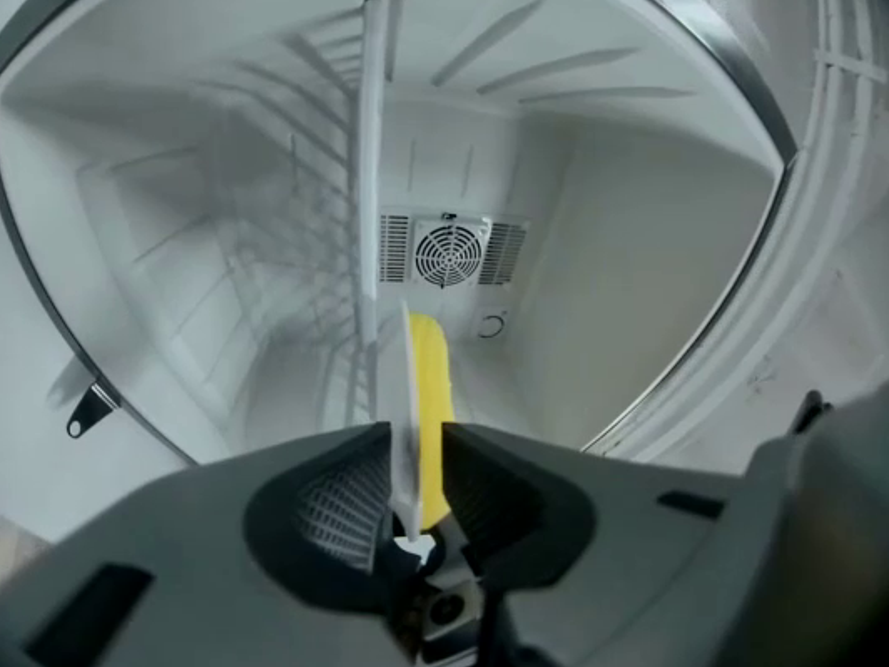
To fit around the round fan grille seen at (x=450, y=251), the fingers should spread 78 mm.
